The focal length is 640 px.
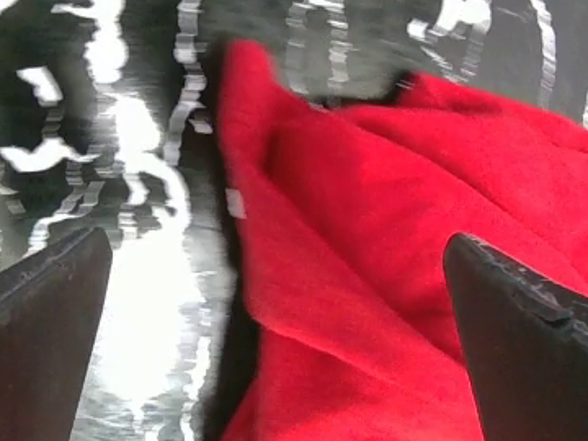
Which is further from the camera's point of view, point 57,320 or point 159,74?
point 159,74

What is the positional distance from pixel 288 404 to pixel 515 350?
0.300 ft

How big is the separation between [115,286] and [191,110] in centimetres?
6.0

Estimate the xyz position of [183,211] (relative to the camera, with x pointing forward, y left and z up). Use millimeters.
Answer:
(200, 35, 3)

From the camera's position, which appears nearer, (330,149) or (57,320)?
(57,320)

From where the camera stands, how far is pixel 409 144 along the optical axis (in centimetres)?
20.3

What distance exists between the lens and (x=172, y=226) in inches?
7.87

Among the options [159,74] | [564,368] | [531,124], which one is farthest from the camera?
[531,124]

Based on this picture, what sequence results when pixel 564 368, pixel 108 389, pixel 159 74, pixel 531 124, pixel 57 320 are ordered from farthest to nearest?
pixel 531 124, pixel 108 389, pixel 159 74, pixel 57 320, pixel 564 368

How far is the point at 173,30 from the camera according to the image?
183mm

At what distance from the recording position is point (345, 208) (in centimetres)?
18.7

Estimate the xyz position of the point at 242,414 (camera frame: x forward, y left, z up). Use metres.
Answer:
(0.217, 0.017, -0.064)

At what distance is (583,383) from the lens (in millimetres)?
89

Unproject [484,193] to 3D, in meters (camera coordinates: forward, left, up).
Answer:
(0.214, -0.064, 0.009)

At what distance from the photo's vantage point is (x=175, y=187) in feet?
0.646

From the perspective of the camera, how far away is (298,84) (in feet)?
0.664

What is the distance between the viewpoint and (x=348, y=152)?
0.616 ft

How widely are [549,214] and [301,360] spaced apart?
0.342ft

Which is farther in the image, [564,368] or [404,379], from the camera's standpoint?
[404,379]

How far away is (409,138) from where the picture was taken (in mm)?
203

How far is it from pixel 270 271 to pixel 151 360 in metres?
0.061

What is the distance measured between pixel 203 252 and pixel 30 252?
52mm

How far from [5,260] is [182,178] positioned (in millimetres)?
56
